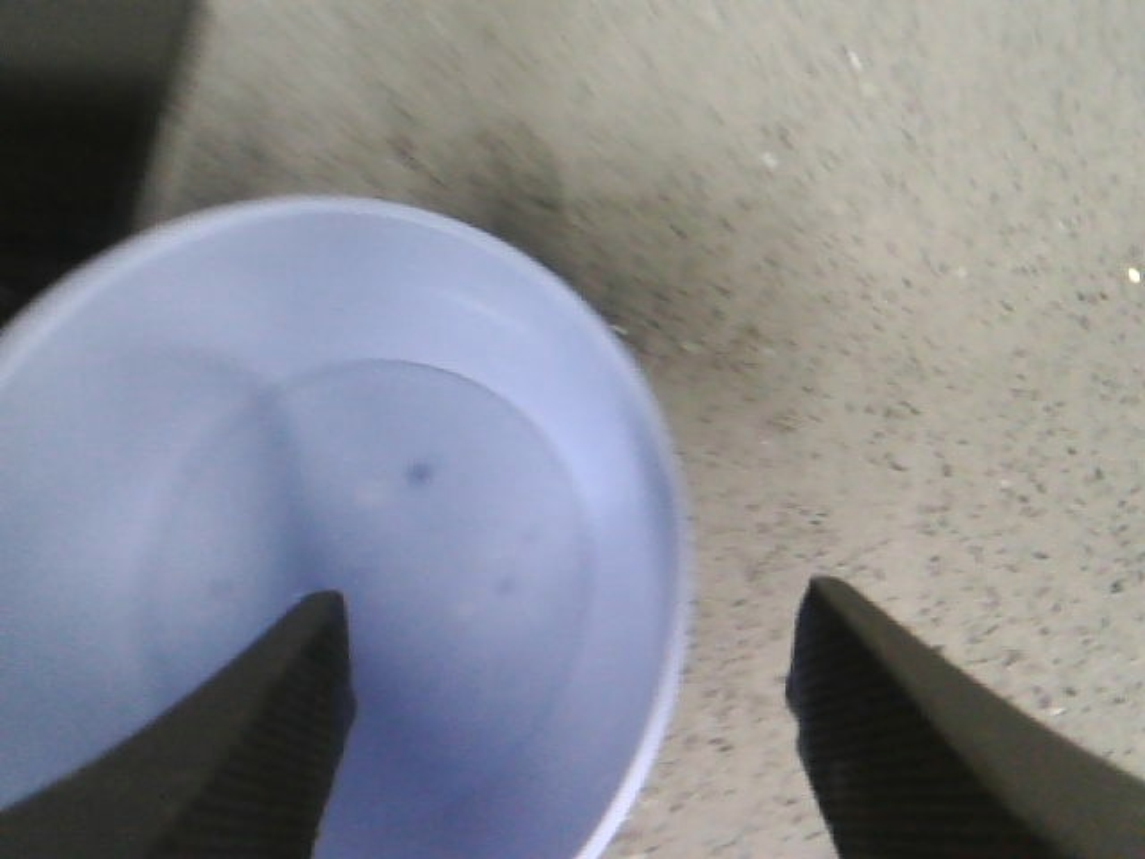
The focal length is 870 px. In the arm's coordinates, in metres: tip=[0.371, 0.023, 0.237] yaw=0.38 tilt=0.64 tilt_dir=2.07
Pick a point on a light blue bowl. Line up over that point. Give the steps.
Light blue bowl: at (279, 401)
Where the gripper would land: (617, 652)
Offset right in the image ≈ -0.082 m
Offset up in the image ≈ 0.063 m
Image right, in the arm's axes = (cos(yaw), sin(yaw)) = (cos(0.38), sin(0.38)) = (0.929, 0.371)
Image up, in the arm's axes = (-sin(yaw), cos(yaw)) = (-0.371, 0.929)
Move = offset right × image right + offset up × image up = -0.082 × (0.929, 0.371) + 0.063 × (-0.371, 0.929) = (-0.100, 0.028) m
New position = tip + move = (0.371, 0.023) + (-0.100, 0.028) = (0.271, 0.051) m
Distance to move = √((-0.100)² + 0.028²) = 0.104 m
Lined up before moving (within 0.02 m)? 0.104 ≥ 0.02, so no
